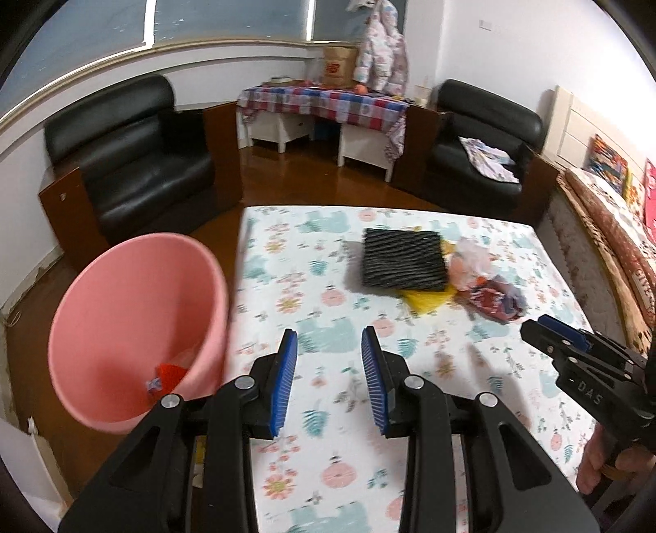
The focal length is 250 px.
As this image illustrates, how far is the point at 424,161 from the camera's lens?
4.113 feet

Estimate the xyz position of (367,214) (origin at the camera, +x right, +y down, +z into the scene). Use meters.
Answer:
(0.055, -0.078, 0.348)

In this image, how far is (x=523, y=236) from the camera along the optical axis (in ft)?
1.22

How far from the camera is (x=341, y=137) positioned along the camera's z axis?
1514 millimetres

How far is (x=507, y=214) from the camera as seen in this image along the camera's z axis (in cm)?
111.0

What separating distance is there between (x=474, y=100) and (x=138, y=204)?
2.02m

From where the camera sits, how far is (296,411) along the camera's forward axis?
0.17m

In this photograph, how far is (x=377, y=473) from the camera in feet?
0.46

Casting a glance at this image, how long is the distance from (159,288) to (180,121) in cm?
103.8

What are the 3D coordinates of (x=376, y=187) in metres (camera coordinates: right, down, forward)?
(0.297, -0.517, 1.499)

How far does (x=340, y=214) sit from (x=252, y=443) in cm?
29.2

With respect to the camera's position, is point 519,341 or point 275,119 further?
point 275,119

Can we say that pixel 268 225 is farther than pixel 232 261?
No

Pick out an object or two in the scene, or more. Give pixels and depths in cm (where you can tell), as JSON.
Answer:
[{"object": "pink bucket", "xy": [135, 312], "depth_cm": 27.6}, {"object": "checked-cloth side table", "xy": [324, 107], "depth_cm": 137.9}, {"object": "clear plastic bag", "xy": [472, 263]}, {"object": "yellow net", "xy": [427, 297]}, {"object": "black foam net", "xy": [404, 260]}, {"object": "crumpled wrapper", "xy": [496, 299], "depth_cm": 23.1}]

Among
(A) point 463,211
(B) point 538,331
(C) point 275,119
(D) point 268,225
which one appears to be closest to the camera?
(B) point 538,331

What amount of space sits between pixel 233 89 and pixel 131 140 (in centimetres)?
100.4

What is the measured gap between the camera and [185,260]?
9.90 inches

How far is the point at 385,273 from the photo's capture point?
0.25 meters
